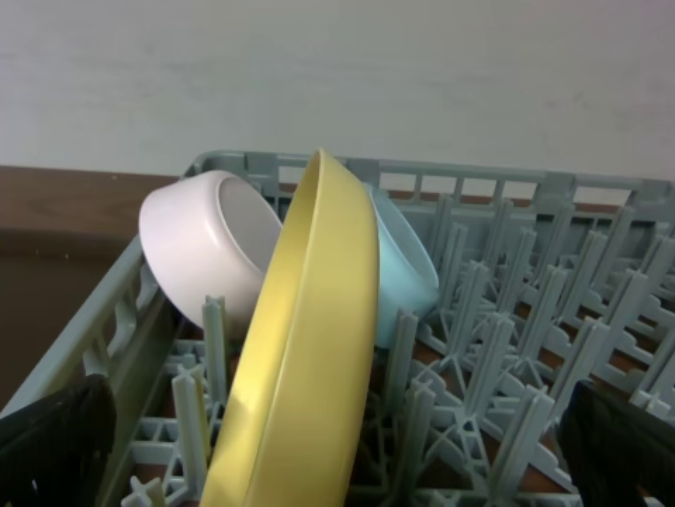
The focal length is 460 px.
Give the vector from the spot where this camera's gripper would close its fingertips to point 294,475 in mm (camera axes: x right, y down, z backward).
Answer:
(-7, 6, 13)

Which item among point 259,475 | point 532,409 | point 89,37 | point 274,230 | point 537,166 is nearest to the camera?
point 259,475

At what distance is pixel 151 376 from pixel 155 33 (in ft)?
1.357

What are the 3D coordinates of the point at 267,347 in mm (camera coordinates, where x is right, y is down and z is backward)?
(-37, 49, -240)

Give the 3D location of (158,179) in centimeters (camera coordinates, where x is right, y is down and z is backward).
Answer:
(-23.2, -9.6, -58.8)

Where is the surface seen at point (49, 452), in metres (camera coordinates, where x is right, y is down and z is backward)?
(-0.047, 0.032, -0.073)

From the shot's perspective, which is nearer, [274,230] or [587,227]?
[274,230]

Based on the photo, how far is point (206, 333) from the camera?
247 millimetres

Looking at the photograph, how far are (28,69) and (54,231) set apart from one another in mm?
241

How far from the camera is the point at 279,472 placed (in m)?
0.081

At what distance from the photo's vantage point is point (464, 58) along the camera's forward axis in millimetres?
534

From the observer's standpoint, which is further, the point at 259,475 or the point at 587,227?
the point at 587,227

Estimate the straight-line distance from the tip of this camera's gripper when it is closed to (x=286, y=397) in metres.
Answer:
0.016

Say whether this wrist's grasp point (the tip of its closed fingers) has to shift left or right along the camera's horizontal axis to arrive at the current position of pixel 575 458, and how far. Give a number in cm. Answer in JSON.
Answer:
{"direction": "right", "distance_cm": 4.9}

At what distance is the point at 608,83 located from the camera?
55.0cm

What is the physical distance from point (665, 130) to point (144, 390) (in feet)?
2.174

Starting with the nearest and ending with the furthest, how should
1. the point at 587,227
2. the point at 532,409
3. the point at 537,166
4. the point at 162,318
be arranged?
the point at 532,409 < the point at 162,318 < the point at 587,227 < the point at 537,166

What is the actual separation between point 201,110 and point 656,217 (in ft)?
1.693

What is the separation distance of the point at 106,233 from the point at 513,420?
16.64 inches

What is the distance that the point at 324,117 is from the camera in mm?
567

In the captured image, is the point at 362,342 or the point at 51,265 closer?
the point at 362,342

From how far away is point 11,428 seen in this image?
7.2cm

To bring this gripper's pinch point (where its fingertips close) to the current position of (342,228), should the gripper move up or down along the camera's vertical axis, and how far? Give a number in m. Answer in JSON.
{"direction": "up", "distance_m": 0.040}

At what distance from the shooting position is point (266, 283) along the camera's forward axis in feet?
0.817

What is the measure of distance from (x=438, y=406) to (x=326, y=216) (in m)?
0.219

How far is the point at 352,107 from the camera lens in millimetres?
561

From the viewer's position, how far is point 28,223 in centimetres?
47.6
